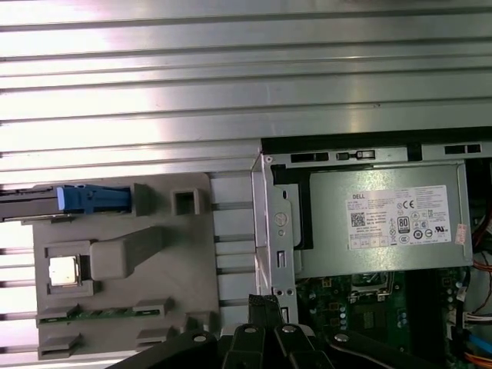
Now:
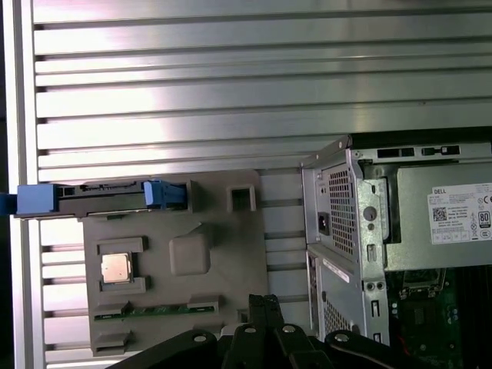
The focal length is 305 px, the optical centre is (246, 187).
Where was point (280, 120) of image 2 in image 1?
[231, 123]
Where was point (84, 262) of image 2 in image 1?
[34, 265]
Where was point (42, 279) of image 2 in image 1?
out of view
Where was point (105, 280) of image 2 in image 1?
[53, 284]
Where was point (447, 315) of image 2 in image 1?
[396, 319]
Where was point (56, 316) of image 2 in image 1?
[8, 319]
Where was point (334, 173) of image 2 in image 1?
hidden
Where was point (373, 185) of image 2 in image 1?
[284, 191]
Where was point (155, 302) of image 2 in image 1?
[105, 305]
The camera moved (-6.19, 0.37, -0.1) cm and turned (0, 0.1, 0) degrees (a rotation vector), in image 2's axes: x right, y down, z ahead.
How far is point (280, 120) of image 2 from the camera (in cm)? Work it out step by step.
Match in image 1: (231, 123)
Lens distortion: small
With the camera's turn undone = (231, 123) rotated by (0, -0.1, 0) degrees = (230, 123)
Disparity in x = 230 − 280 = -50 px
Pixels from centre = 230 − 246 = -16 px
Depth = (focal length × move right − pixels from centre × move ahead) / disparity = (305 × (-6.19) − (-16) × (-0.1)) / (-50) = (-1887.95 − 1.6) / (-50) = -1889.55 / (-50) = 37.8 cm
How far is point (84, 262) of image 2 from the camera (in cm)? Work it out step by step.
Match in image 1: (34, 265)
Lens distortion: small
With the camera's turn undone = (34, 265) rotated by (0, -0.1, 0) degrees = (33, 265)
Disparity in x = 33 − 84 = -51 px
Pixels from centre = 33 − 246 = -213 px
Depth = (focal length × move right − pixels from centre × move ahead) / disparity = (305 × (-6.19) − (-213) × (-0.1)) / (-51) = (-1887.95 − 21.3) / (-51) = -1909.25 / (-51) = 37.4 cm
